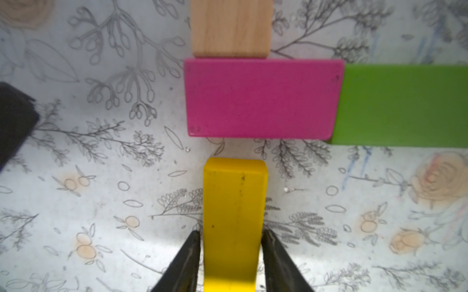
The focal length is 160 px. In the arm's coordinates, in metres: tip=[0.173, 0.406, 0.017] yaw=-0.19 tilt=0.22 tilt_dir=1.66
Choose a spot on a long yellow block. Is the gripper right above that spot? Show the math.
Long yellow block: pixel (234, 178)
Going straight down, the gripper lands at: (232, 239)
Offset right in the picture ~ 0.001 m
Offset up in the picture ~ 0.040 m
Picture right, in the arm's axes = (cos(yaw), sin(yaw)) = (cos(-0.19), sin(-0.19)) = (0.982, -0.189)
Picture up, in the arm's axes = (-sin(yaw), cos(yaw)) = (0.189, 0.982)
Move = offset right * picture right + offset up * picture up = 0.001 * (0.982, -0.189) + 0.040 * (0.189, 0.982) = (0.009, 0.039) m
Target = tip + move = (0.173, 0.406) + (0.009, 0.039) = (0.182, 0.445) m
Length of the move = sqrt(0.009**2 + 0.039**2) = 0.040 m
Lined up (within 0.02 m)? 0.040 >= 0.02, so no
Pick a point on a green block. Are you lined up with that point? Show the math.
Green block: pixel (403, 104)
Going straight down, the gripper lands at: (232, 239)
Offset right in the picture ~ 0.067 m
Offset up in the picture ~ 0.072 m
Picture right, in the arm's axes = (cos(yaw), sin(yaw)) = (cos(-0.19), sin(-0.19)) = (0.982, -0.189)
Picture up, in the arm's axes = (-sin(yaw), cos(yaw)) = (0.189, 0.982)
Move = offset right * picture right + offset up * picture up = 0.067 * (0.982, -0.189) + 0.072 * (0.189, 0.982) = (0.079, 0.058) m
Target = tip + move = (0.173, 0.406) + (0.079, 0.058) = (0.252, 0.464) m
Length of the move = sqrt(0.079**2 + 0.058**2) = 0.098 m
Lined up (within 0.02 m)? 0.098 >= 0.02, so no
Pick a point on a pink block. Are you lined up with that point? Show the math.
Pink block: pixel (272, 98)
Going straight down, the gripper lands at: (232, 239)
Offset right in the picture ~ 0.015 m
Offset up in the picture ~ 0.073 m
Picture right, in the arm's axes = (cos(yaw), sin(yaw)) = (cos(-0.19), sin(-0.19)) = (0.982, -0.189)
Picture up, in the arm's axes = (-sin(yaw), cos(yaw)) = (0.189, 0.982)
Move = offset right * picture right + offset up * picture up = 0.015 * (0.982, -0.189) + 0.073 * (0.189, 0.982) = (0.029, 0.069) m
Target = tip + move = (0.173, 0.406) + (0.029, 0.069) = (0.202, 0.475) m
Length of the move = sqrt(0.029**2 + 0.069**2) = 0.075 m
Lined up (within 0.02 m)? 0.075 >= 0.02, so no
